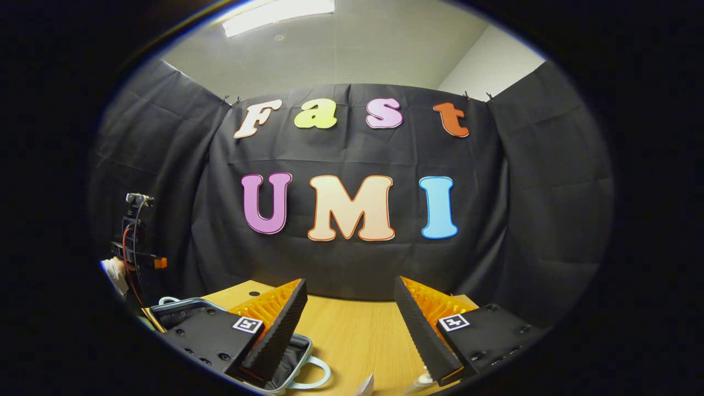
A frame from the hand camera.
**Question:** Compare the spot at pixel (334, 88) with the spot at pixel (223, 282): which one is closer to the camera?
**Answer:** spot at pixel (223, 282)

**Question:** Depth estimate for the spot at pixel (364, 144), please. (in millimetres) Just the number.
**Answer:** 810

**Question:** How far off is the spot at pixel (459, 132) from whoever took this picture (millimetres)? Just the number.
**Answer:** 782

**Question:** What's the distance from my viewpoint to the spot at pixel (460, 168) (millimetres)? Just the number.
**Answer:** 754

**Question:** how far away is the spot at pixel (467, 254) from the camera in this shot
(in millimetres) Just the number.
**Answer:** 689

